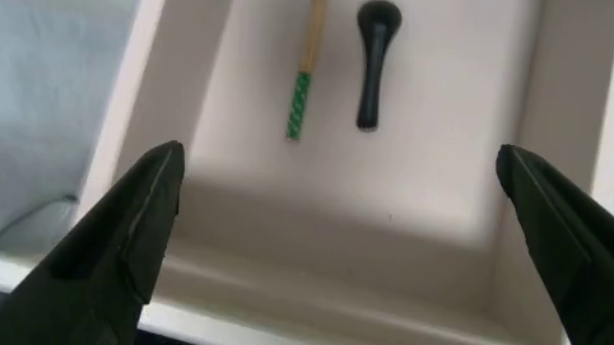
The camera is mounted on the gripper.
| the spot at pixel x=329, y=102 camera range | 44.7 cm |
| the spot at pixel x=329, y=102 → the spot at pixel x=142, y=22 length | 20.8 cm |
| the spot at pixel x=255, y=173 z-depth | 43.8 cm |
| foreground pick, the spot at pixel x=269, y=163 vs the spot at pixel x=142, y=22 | the spot at pixel x=142, y=22 |
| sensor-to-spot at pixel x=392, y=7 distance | 44.3 cm |
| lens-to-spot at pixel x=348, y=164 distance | 43.7 cm |
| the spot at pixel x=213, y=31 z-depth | 42.1 cm |
